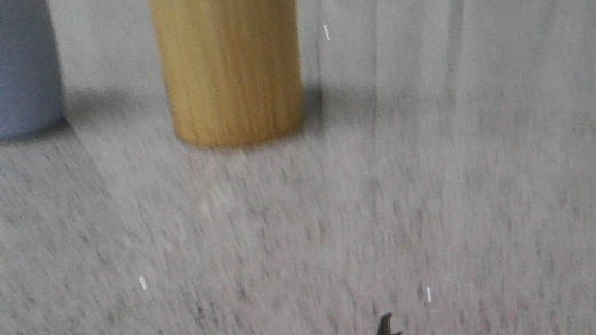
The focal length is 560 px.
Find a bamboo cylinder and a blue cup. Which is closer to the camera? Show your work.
Bamboo cylinder: at (224, 21), depth: about 28.7 cm
Blue cup: at (31, 97), depth: about 33.9 cm
Depths: 28.7 < 33.9
Closer: bamboo cylinder
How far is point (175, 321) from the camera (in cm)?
21.1
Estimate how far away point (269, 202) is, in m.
0.28
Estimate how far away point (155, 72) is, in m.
0.44
